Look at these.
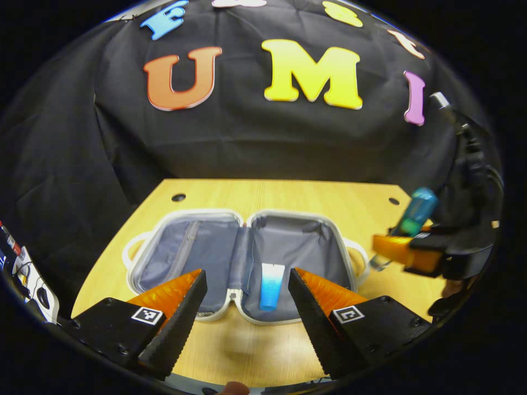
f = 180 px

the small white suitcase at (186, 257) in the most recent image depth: 293 mm
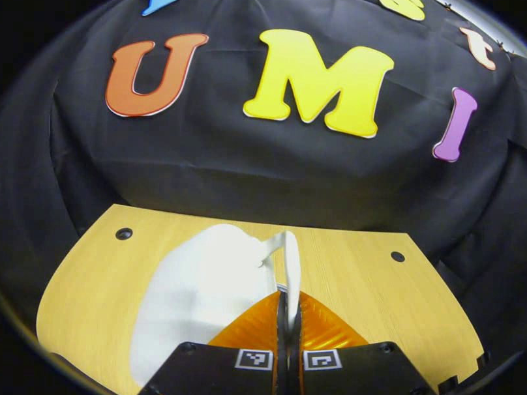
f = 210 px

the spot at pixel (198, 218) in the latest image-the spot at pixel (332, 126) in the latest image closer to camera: The spot at pixel (332, 126) in the latest image
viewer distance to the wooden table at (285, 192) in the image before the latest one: 607 mm
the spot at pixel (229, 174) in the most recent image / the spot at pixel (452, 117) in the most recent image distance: 700 mm
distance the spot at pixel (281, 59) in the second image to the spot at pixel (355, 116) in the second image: 242 mm
